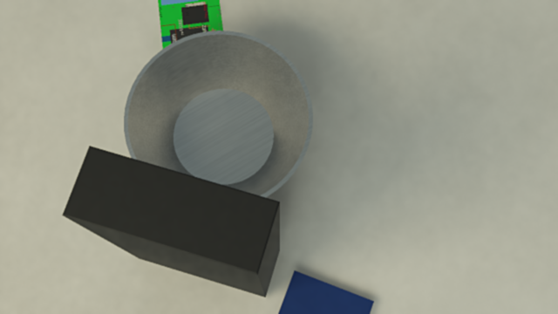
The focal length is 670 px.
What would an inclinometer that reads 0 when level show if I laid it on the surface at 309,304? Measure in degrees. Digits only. 0
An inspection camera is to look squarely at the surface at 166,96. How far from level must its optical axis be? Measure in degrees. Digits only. 30
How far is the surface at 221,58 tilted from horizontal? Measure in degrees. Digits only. 60
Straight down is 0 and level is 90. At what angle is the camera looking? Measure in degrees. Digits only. 15
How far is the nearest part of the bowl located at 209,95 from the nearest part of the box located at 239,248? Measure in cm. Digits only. 0.5
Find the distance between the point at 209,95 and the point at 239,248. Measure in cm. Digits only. 24.9
